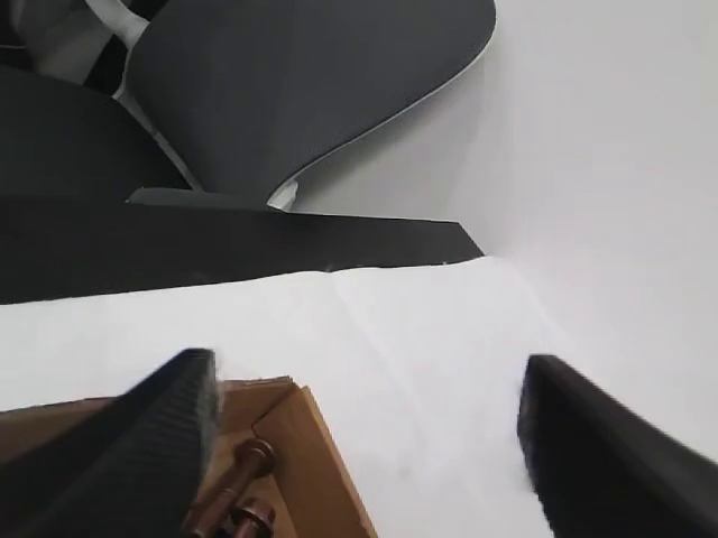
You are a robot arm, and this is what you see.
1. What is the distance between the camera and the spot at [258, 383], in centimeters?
27.8 cm
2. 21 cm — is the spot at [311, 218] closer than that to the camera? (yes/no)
no
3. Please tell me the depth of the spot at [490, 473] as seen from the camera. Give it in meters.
0.425 m
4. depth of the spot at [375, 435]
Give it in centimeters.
37.0 cm
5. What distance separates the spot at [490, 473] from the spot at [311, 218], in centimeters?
26.5 cm
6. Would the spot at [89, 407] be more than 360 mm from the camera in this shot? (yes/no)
no
